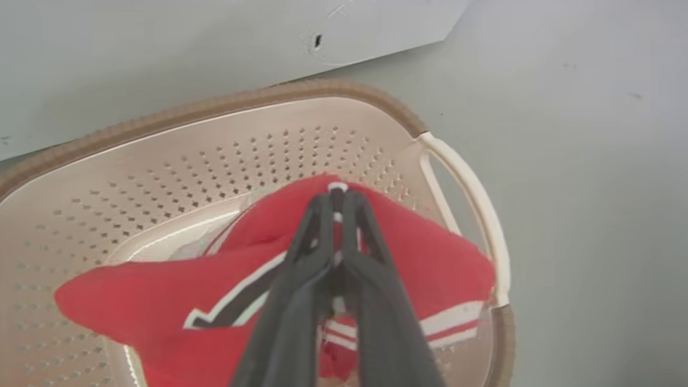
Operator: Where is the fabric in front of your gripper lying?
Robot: The fabric is lying in a basket with small holes in its sides.
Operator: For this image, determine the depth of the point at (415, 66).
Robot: 446 mm.
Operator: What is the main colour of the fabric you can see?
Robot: The fabric is mainly red.
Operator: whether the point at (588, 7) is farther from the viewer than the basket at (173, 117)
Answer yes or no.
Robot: Yes.
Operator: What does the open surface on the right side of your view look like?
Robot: It is a plain, smooth grey surface with a few small marks.
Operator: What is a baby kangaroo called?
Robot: A joey
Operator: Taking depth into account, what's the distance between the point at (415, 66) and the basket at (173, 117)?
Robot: 291 mm.
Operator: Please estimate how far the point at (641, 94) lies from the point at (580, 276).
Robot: 251 mm.
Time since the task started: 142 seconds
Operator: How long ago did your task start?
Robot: 142 seconds ago
